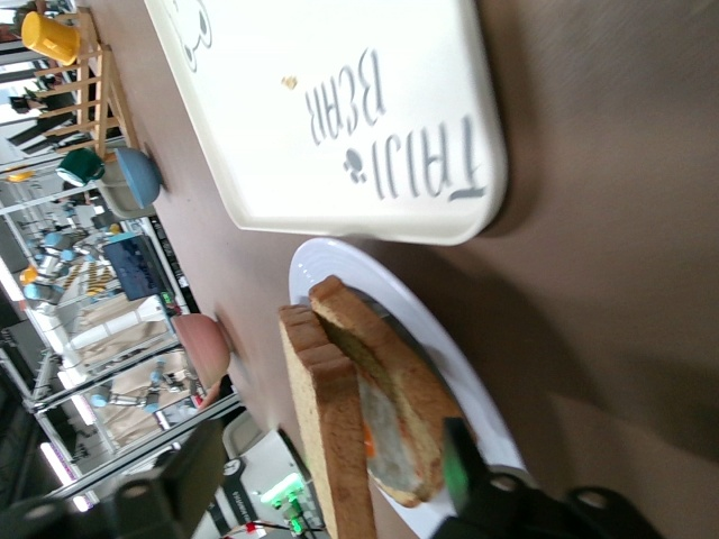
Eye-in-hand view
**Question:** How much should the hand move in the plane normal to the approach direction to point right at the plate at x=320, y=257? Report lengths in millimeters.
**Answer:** Shift 12 millimeters to the left and 57 millimeters up.

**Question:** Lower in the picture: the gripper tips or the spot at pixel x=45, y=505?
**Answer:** In the picture, the spot at pixel x=45, y=505 appears lower than the gripper tips.

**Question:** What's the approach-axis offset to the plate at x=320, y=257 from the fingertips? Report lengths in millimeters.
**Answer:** Looks like 90 millimeters.

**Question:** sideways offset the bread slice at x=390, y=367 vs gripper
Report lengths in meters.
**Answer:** Probably 0.025 meters to the right.

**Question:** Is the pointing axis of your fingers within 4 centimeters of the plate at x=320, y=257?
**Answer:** no

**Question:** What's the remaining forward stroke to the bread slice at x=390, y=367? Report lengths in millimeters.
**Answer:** Roughly 46 millimeters.

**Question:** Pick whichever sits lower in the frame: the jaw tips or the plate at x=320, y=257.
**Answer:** In the frame, the jaw tips appear lower than the plate at x=320, y=257.

